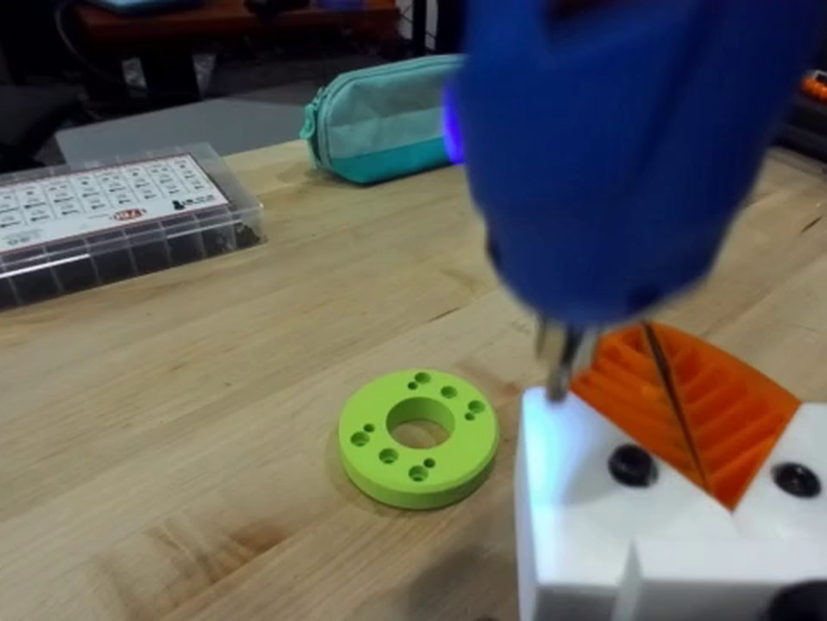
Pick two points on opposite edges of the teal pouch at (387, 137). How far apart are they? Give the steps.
Actual span ≈ 10.1 cm
Edge pixels: (373, 65), (396, 177)
Apparent span = √((396 − 373)² + (177 − 65)²) = 114 px
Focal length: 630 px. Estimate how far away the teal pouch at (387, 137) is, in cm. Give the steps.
Distance = focal length × actual span ÷ apparent span = 630 × 10.1 ÷ 114 = 55.8 cm
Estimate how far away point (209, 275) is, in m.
0.46
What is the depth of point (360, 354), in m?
0.42
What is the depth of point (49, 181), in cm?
47.1
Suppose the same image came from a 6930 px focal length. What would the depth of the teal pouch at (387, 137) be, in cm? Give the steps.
Distance = focal length × actual span ÷ apparent span = 6930 × 10.1 ÷ 114 = 614.0 cm
